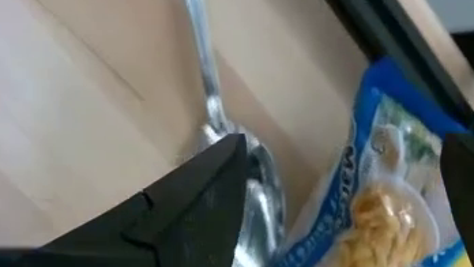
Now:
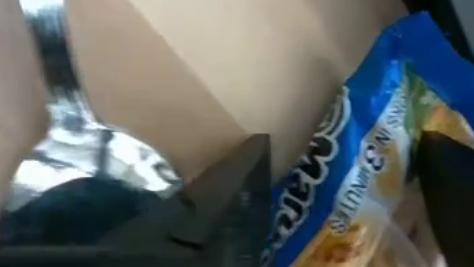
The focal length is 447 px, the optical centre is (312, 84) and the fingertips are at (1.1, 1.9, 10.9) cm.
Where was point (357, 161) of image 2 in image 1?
[366, 151]
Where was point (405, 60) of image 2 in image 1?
[381, 87]
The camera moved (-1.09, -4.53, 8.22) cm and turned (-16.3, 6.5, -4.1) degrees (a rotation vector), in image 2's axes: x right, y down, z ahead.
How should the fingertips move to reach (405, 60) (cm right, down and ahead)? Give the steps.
Match in image 1: (381, 87)
Lens distortion: small
Without the rotation = (381, 87) rotated by (16.3, -6.5, 4.1) degrees = (335, -39)
Disparity in y = -39 - 60 = -99 px
Pixels from centre = -39 - 84 = -123 px
Depth = (focal length * move down - pixels from centre * move ahead) / disparity = (447 * (-4.53) - (-123) * 8.22) / (-99) = (-2024.91 - (-1011.06)) / (-99) = -1013.85 / (-99) = 10.2 cm
Right of the camera = (x - centre x) * depth / focal length = (405 - 312) * 10.2 / 447 = 2.1 cm
Down from the camera = (y - centre y) * depth / focal length = (60 - 84) * 10.2 / 447 = -0.5 cm
From the fingertips = (right, down, depth) - fingertips = (2.1, -0.5, 10.2) - (1.1, 1.9, 10.9) = (1.0, -2.4, -0.7) cm
Would the fingertips close on that exact spot? no
